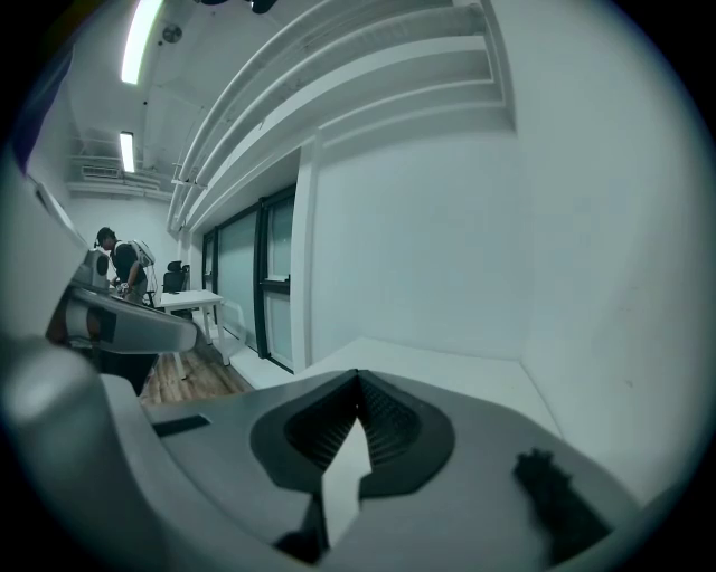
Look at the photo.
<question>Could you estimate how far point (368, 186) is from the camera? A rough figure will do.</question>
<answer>67 cm</answer>
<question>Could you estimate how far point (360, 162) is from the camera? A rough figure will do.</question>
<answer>68 cm</answer>
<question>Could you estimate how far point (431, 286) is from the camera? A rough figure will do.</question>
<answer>57 cm</answer>
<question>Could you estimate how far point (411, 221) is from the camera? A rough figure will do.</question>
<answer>59 cm</answer>
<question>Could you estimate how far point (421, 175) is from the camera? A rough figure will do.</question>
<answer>56 cm</answer>
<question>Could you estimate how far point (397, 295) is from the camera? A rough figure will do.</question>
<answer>63 cm</answer>
